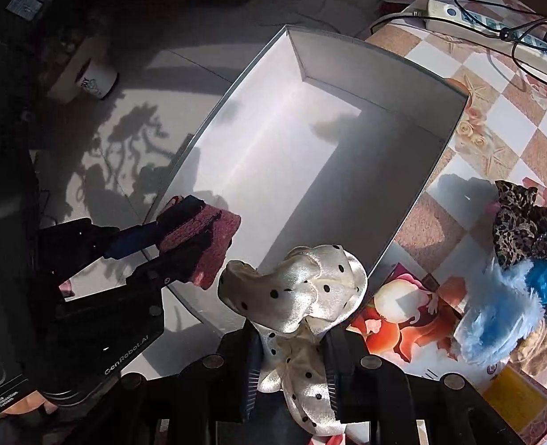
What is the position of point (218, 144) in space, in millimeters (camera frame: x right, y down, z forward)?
(-61, -85, 286)

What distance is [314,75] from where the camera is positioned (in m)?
0.320

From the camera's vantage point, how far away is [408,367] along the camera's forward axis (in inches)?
7.31

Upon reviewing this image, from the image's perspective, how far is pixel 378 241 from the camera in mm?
273

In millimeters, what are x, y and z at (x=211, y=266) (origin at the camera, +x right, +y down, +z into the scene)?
(-49, 34, 208)

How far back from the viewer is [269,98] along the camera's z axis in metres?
0.307

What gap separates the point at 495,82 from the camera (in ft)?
0.784

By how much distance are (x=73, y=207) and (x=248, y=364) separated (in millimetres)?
1953

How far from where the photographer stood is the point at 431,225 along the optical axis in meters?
0.256

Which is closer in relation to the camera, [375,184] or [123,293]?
[123,293]

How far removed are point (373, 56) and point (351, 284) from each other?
8.99 inches

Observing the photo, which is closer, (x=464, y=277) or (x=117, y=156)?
(x=464, y=277)

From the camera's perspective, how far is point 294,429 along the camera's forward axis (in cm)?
33.6

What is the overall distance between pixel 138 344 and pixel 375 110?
32.5cm

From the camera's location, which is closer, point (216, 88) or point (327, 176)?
point (327, 176)

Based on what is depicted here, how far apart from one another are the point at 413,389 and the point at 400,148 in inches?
10.68

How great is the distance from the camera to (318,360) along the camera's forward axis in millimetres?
98

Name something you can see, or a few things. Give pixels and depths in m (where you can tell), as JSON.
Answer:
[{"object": "red carton", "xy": [535, 420]}, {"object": "box", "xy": [350, 188], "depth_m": 0.291}, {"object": "power strip", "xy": [495, 34]}, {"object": "leopard scrunchie", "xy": [526, 225], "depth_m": 0.170}, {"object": "cream polka-dot scrunchie", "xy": [298, 292], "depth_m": 0.095}, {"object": "tissue pack", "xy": [407, 327], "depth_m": 0.194}]
